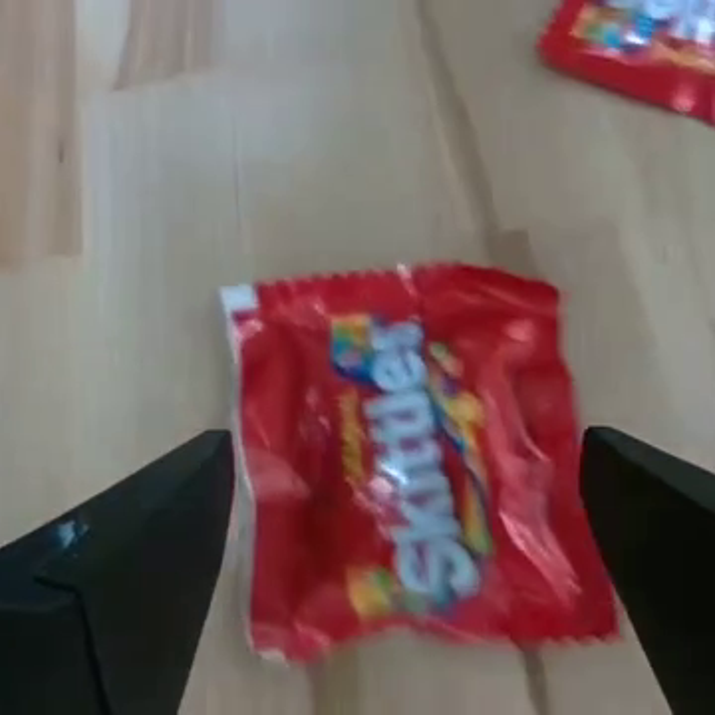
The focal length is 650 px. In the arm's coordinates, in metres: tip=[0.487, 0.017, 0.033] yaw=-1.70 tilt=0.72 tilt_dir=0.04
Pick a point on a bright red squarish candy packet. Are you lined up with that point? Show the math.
Bright red squarish candy packet: at (406, 467)
Where the gripper would land if lowered vertically: (434, 490)
Gap right in the picture ≈ -0.007 m
Gap up in the picture ≈ 0.005 m
Picture right, in the arm's axes = (cos(yaw), sin(yaw)) = (cos(-1.70), sin(-1.70)) = (-0.129, -0.992)
Picture up, in the arm's axes = (-sin(yaw), cos(yaw)) = (0.992, -0.129)
Move = gap right · picture right + gap up · picture up = -0.007 · (-0.129, -0.992) + 0.005 · (0.992, -0.129) = (0.006, 0.006) m
New position = tip + move = (0.487, 0.017) + (0.006, 0.006) = (0.493, 0.023) m
Distance to move = √(0.006² + 0.006²) = 0.008 m
Lined up (within 0.02 m)? 0.008 < 0.02, so yes
